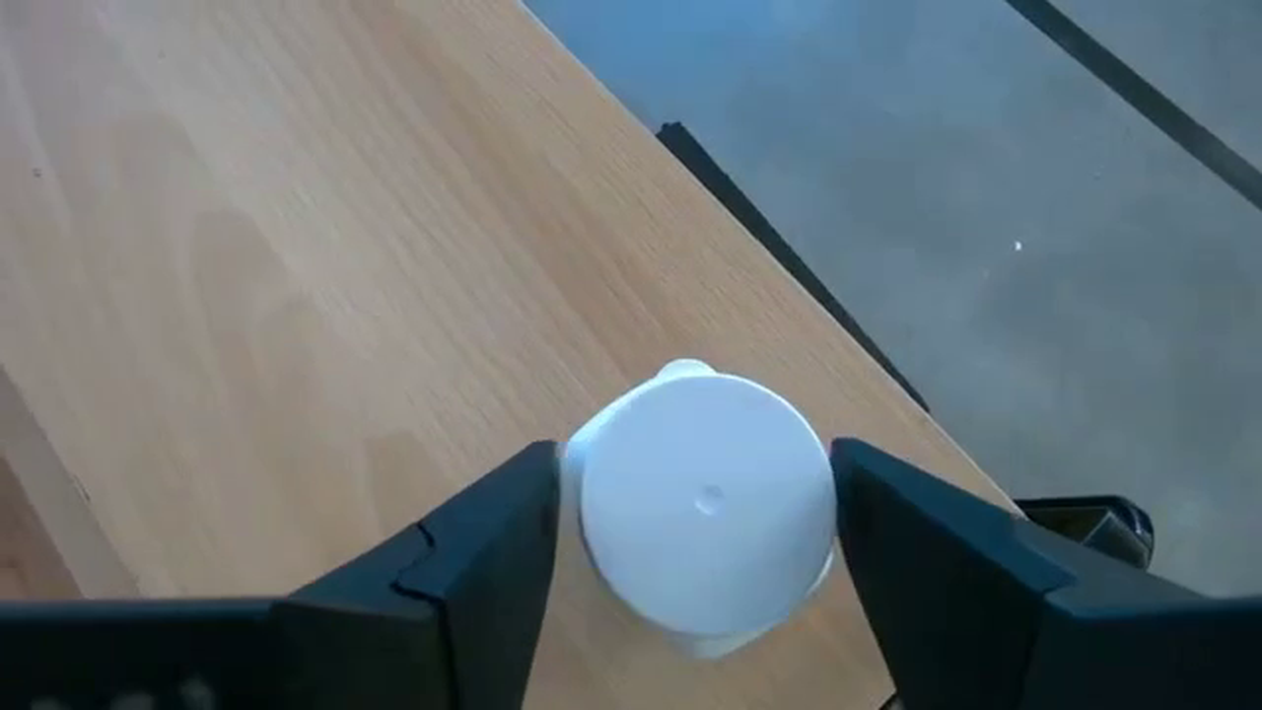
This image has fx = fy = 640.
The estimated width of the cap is 1.5 inches.
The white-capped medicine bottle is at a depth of 3.7 inches.
